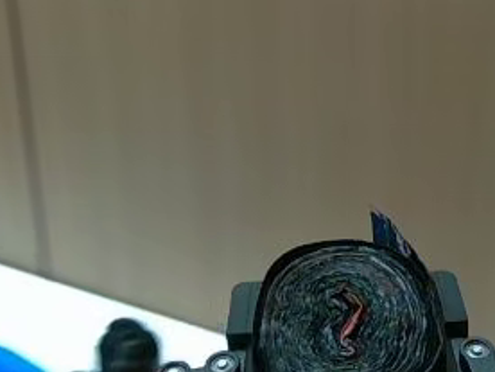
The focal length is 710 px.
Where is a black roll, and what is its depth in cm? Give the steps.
Position in the image: (350, 315)
Edges: (254, 352), (444, 342)
Apparent size = √((444 - 254)² + (352 - 342)²) = 190 px
True size ≈ 3.7 cm
Distance = focal length × true size / apparent size = 710 × 3.7 / 190 = 13.8 cm
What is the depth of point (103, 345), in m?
0.398
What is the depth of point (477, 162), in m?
0.502
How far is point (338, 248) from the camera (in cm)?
15.0
